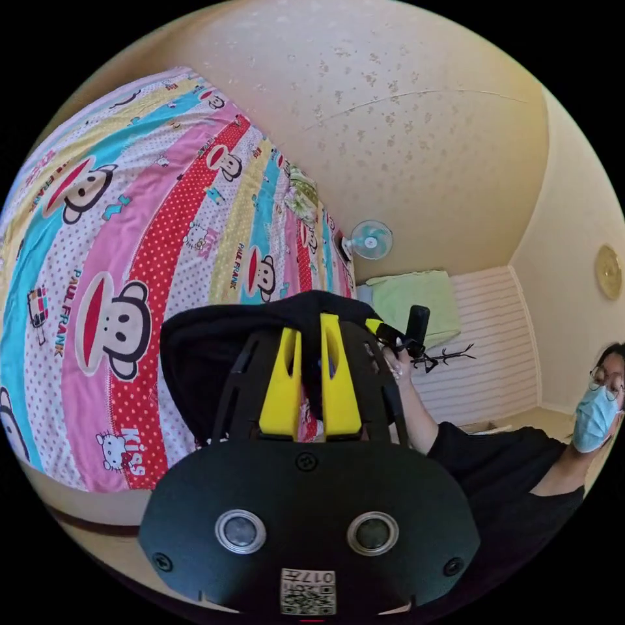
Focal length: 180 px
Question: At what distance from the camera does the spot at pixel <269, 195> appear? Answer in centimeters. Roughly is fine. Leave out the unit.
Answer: 69

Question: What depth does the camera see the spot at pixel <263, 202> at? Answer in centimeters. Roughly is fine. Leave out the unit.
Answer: 65

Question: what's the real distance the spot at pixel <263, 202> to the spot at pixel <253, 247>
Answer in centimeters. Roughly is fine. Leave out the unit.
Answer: 26

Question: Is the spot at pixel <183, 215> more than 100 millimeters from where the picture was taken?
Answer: yes

